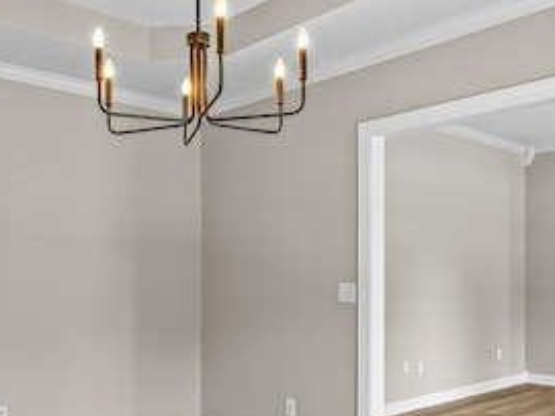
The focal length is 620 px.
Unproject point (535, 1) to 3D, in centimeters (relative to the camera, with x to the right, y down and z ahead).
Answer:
(116, -94, 327)

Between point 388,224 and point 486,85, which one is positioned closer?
point 486,85

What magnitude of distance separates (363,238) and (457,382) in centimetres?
340

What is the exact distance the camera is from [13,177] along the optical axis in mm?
3771

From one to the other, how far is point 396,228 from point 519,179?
251cm

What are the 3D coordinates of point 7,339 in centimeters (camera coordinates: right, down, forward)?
(-169, 82, 363)

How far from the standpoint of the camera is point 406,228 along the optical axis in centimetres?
615

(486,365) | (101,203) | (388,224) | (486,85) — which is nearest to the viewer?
(486,85)

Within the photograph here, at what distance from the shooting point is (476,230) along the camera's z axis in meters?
7.04

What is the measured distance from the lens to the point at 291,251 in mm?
4292

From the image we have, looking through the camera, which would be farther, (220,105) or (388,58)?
(220,105)

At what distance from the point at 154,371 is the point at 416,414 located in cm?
267

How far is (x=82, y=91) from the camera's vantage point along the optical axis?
164 inches

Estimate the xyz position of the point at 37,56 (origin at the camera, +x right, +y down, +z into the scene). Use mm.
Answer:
(-1432, -897, 3645)

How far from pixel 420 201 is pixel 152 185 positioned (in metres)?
2.87

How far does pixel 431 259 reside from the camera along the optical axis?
6.40 m

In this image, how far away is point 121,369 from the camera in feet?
13.9

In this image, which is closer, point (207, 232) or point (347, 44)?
point (347, 44)

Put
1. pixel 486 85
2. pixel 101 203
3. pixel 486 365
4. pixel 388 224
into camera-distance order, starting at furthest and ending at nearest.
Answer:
1. pixel 486 365
2. pixel 388 224
3. pixel 101 203
4. pixel 486 85

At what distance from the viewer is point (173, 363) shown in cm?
457

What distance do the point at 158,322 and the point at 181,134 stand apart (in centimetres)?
144

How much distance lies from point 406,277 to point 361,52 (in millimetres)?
2799

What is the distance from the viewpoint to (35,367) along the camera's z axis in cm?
376
